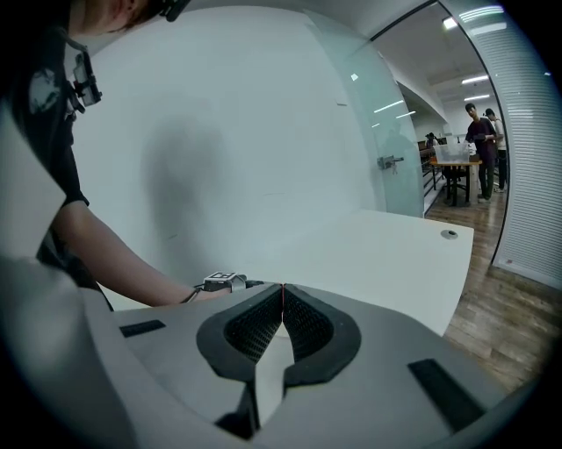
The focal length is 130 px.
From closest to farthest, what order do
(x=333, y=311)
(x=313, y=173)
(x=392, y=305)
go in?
(x=333, y=311)
(x=392, y=305)
(x=313, y=173)

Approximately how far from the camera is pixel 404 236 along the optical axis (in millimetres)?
366

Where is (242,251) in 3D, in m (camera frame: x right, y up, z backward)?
(-0.166, -0.121, -0.543)

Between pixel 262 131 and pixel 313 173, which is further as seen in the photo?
pixel 313 173

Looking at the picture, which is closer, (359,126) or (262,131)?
(262,131)

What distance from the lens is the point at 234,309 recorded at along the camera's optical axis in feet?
0.218

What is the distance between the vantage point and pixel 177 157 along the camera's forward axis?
39.4 cm

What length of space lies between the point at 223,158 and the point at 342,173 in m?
0.565

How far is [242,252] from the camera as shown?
544 mm

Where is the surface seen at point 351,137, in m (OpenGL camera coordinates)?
(0.383, 0.471, -0.607)

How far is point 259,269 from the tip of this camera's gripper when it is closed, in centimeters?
41.1

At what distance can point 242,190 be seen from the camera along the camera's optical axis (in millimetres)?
500

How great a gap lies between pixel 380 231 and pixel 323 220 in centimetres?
26.7

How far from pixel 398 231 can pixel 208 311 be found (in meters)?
0.590

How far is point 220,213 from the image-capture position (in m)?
0.488

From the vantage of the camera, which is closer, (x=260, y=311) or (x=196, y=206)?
(x=260, y=311)

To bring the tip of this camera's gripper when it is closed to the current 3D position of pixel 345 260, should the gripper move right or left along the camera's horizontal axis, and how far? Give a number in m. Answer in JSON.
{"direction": "right", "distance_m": 0.207}

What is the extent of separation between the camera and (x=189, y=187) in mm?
431

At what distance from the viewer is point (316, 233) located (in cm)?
61.8

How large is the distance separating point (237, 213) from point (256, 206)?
0.082 metres

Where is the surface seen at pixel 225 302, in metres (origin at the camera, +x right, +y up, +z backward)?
(-0.036, -0.051, -0.074)

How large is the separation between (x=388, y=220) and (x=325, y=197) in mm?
313

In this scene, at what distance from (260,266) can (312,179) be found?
0.440 metres

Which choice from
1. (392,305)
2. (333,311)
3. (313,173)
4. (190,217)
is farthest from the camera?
(313,173)

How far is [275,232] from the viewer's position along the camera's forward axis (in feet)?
1.888

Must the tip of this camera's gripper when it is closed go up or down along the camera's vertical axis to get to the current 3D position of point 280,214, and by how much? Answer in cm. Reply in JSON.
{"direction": "up", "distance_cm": 8.9}

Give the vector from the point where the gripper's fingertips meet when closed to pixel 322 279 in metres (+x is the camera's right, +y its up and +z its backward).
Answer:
(0.122, -0.107, -0.244)
